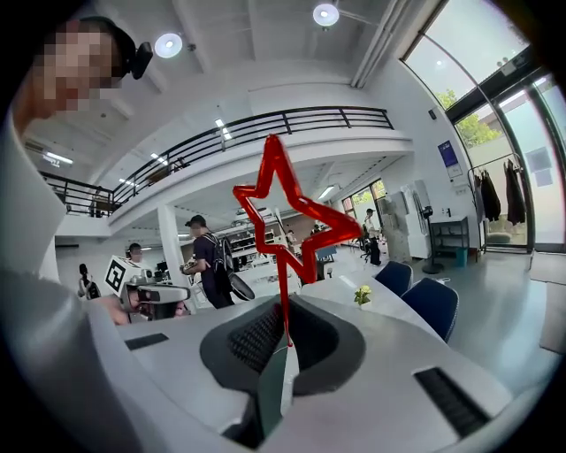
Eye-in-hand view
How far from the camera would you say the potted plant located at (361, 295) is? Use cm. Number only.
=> 68.1
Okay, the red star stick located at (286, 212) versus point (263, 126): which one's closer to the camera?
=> point (263, 126)
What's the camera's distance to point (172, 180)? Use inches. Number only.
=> 80.6
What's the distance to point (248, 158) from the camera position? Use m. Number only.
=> 2.163
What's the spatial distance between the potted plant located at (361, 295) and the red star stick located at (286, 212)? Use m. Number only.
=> 5.549
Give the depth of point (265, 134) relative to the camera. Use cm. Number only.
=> 243.9
